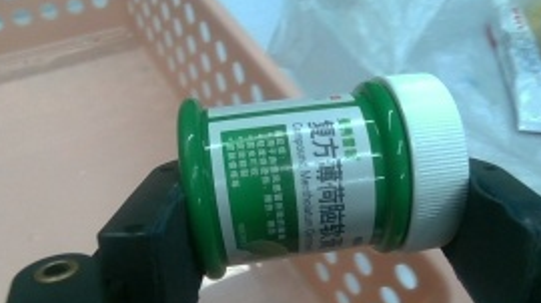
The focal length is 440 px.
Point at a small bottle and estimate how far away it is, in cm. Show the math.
Location: (329, 173)
Opposite edges: (185, 191), (465, 152)
Size in the image = √((465 − 185)² + (191 − 152)²) = 283 px
Actual size ≈ 5.5 cm
Depth = focal length × actual size / size in the image = 440 × 5.5 / 283 = 8.6 cm
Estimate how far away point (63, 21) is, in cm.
26.2
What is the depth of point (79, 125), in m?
0.239
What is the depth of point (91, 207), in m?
0.211
